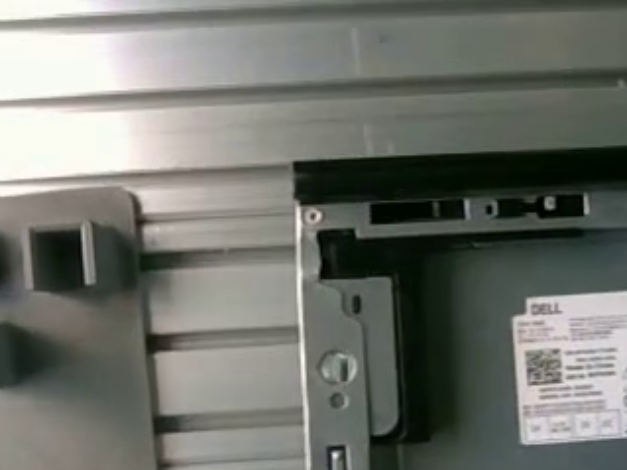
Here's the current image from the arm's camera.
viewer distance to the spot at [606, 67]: 0.39 metres.
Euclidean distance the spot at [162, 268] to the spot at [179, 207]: 0.03 metres.
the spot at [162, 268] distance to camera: 0.38 metres.
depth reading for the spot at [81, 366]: 0.37 metres.
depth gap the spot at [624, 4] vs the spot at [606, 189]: 0.17 metres.
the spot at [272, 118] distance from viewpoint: 0.39 metres.
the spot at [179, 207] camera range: 0.39 metres.
